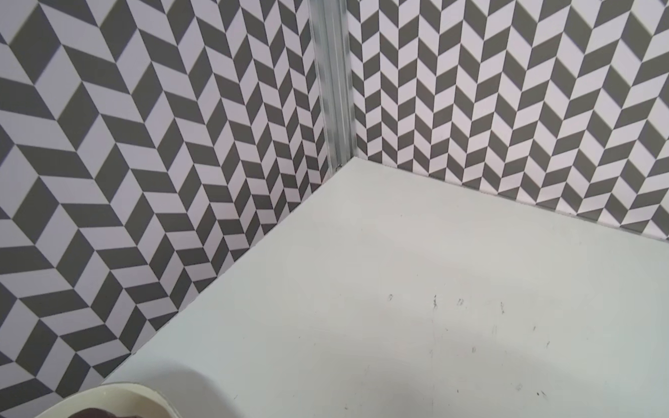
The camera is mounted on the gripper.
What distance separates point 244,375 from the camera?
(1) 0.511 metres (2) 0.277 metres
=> (2)
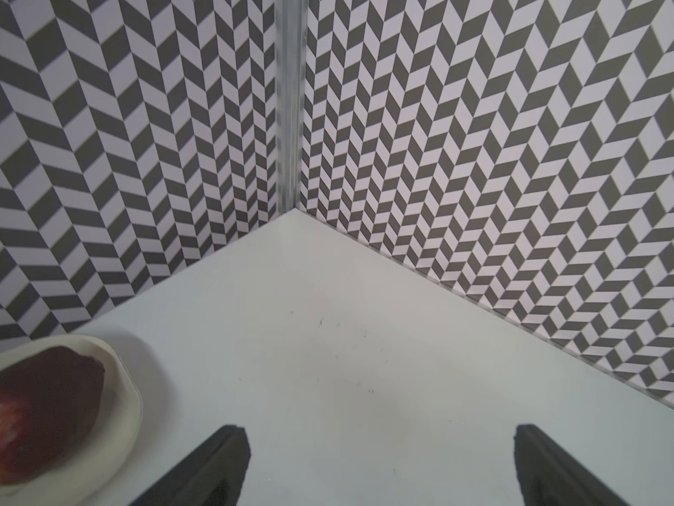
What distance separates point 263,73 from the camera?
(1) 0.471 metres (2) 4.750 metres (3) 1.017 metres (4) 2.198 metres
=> (1)
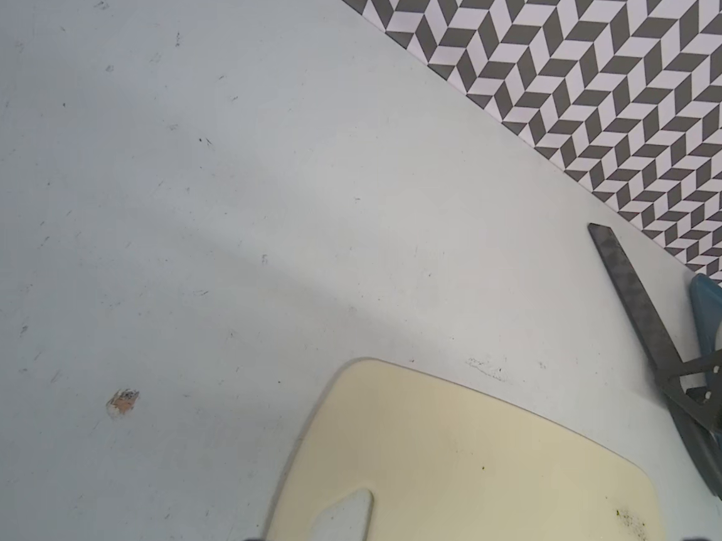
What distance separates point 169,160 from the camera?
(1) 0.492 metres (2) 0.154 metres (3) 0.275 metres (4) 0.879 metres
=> (3)
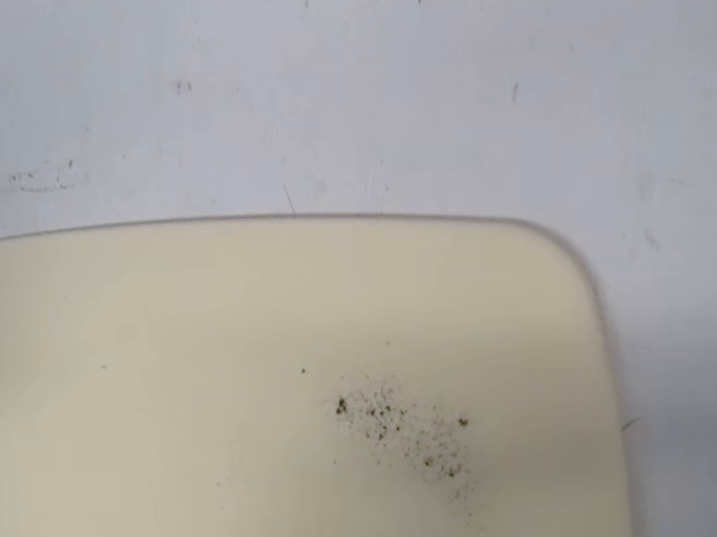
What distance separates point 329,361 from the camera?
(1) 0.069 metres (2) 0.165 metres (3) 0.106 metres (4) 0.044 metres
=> (2)
